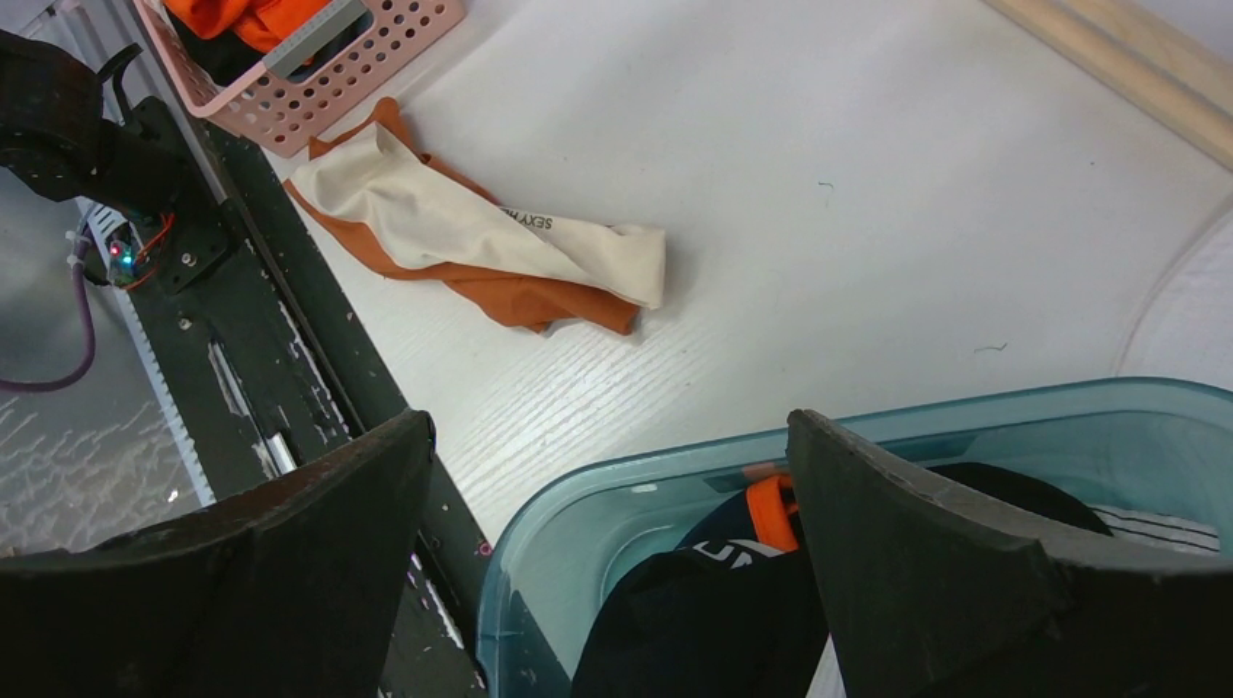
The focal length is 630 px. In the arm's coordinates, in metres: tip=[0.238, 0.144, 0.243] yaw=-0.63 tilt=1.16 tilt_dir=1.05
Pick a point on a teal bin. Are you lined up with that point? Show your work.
Teal bin: at (1123, 439)
Going straight down, the gripper lands at: (690, 468)
Offset right in the image ≈ 0.191 m
Offset up in the image ≈ 0.010 m
Image right, in the arm's axes = (cos(yaw), sin(yaw)) = (cos(-0.63), sin(-0.63)) = (0.808, -0.589)
Image up, in the arm's axes = (-sin(yaw), cos(yaw)) = (0.589, 0.808)
Move = offset right * image right + offset up * image up = 0.191 * (0.808, -0.589) + 0.010 * (0.589, 0.808) = (0.160, -0.104) m
Goal = tip + move = (0.238, 0.144) + (0.160, -0.104) = (0.398, 0.040) m
Length of the move = sqrt(0.160^2 + (-0.104)^2) = 0.191 m
Lined up (within 0.02 m)? 0.191 >= 0.02, so no
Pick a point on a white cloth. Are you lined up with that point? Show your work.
White cloth: at (370, 185)
Going straight down, the gripper lands at: (690, 468)
Offset right in the image ≈ -0.225 m
Offset up in the image ≈ 0.203 m
Image right, in the arm's axes = (cos(yaw), sin(yaw)) = (cos(-0.63), sin(-0.63)) = (0.808, -0.589)
Image up, in the arm's axes = (-sin(yaw), cos(yaw)) = (0.589, 0.808)
Move = offset right * image right + offset up * image up = -0.225 * (0.808, -0.589) + 0.203 * (0.589, 0.808) = (-0.062, 0.297) m
Goal = tip + move = (0.238, 0.144) + (-0.062, 0.297) = (0.176, 0.441) m
Length of the move = sqrt((-0.062)^2 + 0.297^2) = 0.303 m
Lined up (within 0.02 m)? 0.303 >= 0.02, so no
